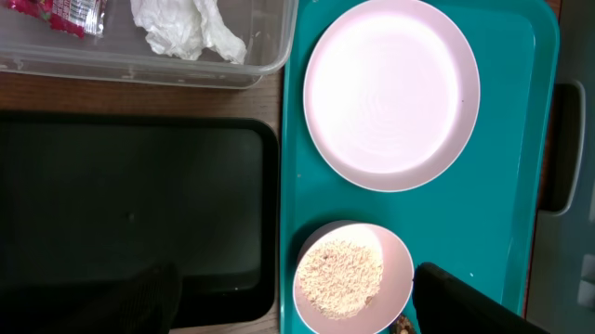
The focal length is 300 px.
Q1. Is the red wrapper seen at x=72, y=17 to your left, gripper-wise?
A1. Yes

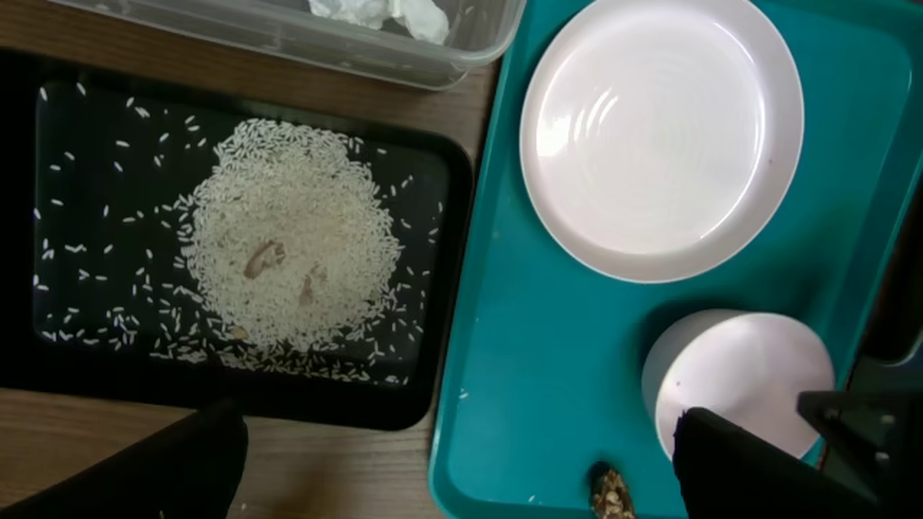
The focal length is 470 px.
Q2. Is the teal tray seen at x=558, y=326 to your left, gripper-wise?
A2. No

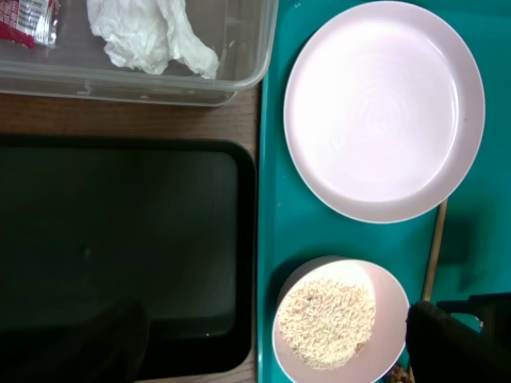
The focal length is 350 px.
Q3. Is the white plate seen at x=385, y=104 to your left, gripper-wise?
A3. No

